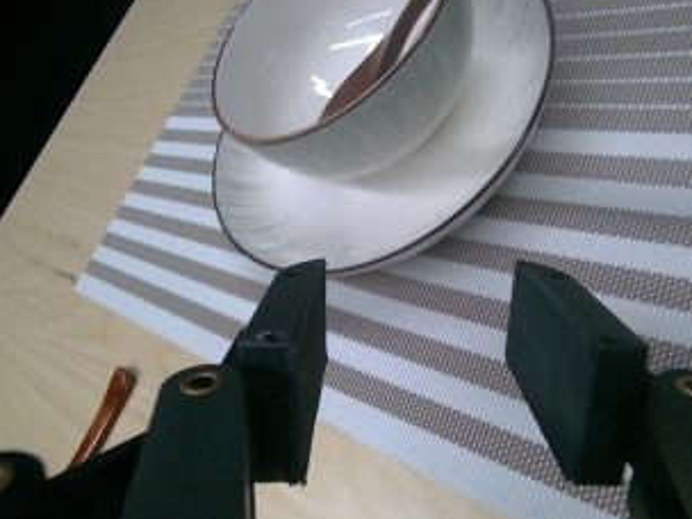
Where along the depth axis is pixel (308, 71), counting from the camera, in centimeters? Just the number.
24.3

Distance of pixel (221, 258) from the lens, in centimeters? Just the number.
29.2

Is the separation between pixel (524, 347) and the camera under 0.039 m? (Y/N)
N

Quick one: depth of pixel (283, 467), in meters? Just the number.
0.078

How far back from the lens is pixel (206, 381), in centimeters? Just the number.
7.2

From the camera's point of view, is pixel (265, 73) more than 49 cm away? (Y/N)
N

